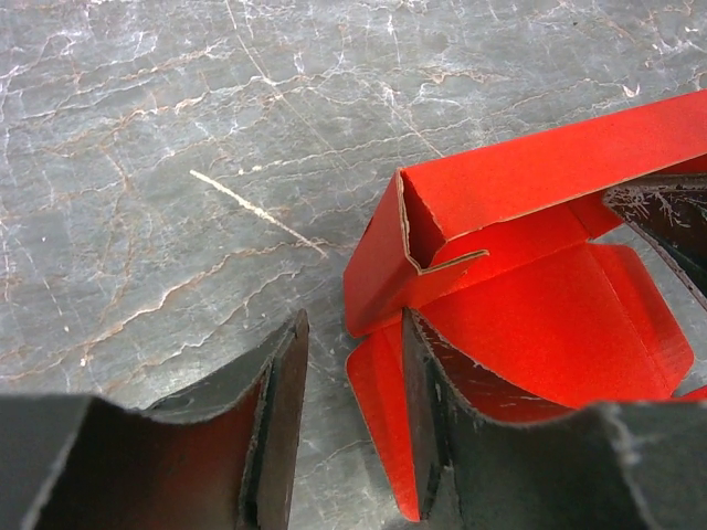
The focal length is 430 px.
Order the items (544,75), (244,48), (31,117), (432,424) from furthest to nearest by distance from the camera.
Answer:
(544,75)
(244,48)
(31,117)
(432,424)

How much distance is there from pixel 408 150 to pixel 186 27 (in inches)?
4.73

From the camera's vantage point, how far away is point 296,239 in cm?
18.8

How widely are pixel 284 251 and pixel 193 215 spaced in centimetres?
4.1

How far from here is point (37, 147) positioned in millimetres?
177

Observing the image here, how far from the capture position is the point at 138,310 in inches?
6.68

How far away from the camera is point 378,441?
0.560ft

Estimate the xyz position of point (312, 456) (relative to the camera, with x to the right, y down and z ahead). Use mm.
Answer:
(-19, 75, 169)

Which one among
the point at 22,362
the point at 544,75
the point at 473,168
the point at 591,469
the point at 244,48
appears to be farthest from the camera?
the point at 544,75

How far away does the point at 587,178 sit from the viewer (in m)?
0.119

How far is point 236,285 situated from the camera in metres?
0.179

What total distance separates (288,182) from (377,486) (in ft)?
0.435

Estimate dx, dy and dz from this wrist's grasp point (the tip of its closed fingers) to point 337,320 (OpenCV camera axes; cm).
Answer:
(-0.7, 0.4, 3.4)

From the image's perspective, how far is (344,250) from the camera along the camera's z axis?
191mm

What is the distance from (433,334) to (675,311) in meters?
0.169

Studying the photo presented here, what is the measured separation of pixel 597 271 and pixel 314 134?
0.149 m

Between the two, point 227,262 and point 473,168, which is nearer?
point 473,168

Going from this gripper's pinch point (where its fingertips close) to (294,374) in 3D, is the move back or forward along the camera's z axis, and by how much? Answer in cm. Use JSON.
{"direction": "back", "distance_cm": 3.3}

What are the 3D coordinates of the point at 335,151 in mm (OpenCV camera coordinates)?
(-12, -53, 202)

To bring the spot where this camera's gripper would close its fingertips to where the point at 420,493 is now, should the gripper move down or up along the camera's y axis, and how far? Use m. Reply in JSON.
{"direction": "down", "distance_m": 0.036}

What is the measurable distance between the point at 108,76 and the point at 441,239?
0.174 meters

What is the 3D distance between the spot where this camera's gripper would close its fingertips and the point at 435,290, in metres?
0.034

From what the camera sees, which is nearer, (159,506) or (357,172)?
(159,506)

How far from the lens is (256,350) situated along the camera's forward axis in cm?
10.7

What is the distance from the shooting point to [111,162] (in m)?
0.181

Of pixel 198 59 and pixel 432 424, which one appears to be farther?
pixel 198 59

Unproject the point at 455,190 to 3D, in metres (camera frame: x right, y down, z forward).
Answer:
(0.025, -0.020, 0.112)
